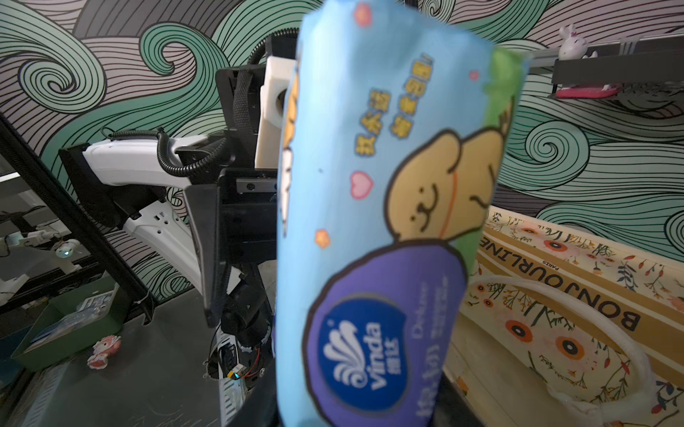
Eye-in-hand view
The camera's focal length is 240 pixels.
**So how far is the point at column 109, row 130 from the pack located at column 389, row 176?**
72.3 centimeters

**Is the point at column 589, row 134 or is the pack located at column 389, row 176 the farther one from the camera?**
the point at column 589, row 134

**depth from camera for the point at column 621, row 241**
54.4 centimeters

